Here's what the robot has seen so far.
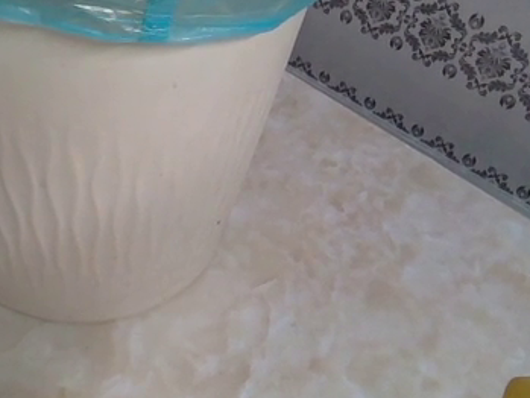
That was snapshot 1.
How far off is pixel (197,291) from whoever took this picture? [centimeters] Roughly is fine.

43 cm

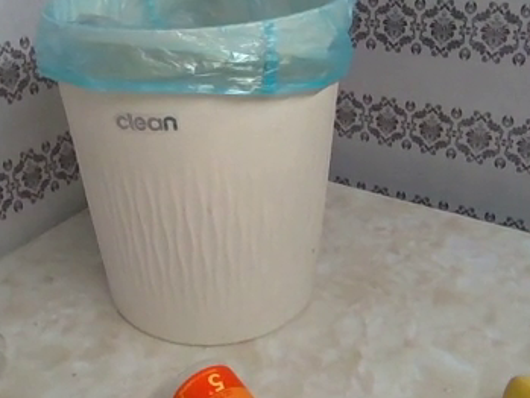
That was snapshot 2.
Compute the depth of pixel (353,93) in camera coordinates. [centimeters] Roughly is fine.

85 cm

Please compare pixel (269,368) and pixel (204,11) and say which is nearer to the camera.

Pixel (269,368)

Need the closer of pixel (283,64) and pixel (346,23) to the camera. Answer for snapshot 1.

Pixel (283,64)

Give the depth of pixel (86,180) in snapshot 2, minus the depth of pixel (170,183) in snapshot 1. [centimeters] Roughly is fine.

22 cm

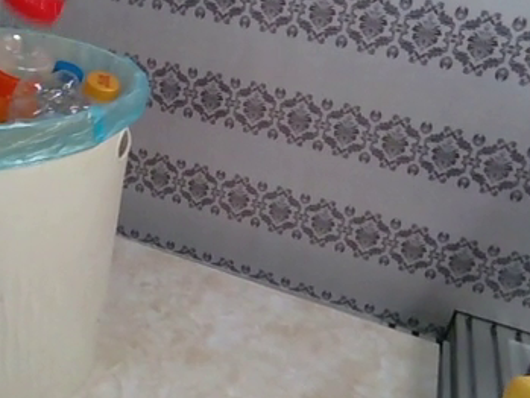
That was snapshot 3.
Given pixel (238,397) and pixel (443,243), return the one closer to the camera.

Pixel (238,397)

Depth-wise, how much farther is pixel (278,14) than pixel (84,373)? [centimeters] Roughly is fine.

14 cm

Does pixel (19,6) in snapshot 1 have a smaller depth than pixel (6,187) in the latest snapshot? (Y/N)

Y

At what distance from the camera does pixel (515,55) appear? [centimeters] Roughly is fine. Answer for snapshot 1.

55 cm

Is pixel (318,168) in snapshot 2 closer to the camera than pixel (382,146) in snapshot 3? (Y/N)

Y

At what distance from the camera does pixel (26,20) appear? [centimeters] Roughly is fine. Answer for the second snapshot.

66 cm

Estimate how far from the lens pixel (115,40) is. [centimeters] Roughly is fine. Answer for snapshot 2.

40 cm

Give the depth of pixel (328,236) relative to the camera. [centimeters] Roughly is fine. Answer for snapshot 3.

82 cm

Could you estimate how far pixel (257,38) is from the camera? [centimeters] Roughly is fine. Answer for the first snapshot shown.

24 cm

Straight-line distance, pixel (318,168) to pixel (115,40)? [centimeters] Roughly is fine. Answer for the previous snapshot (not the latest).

21 cm

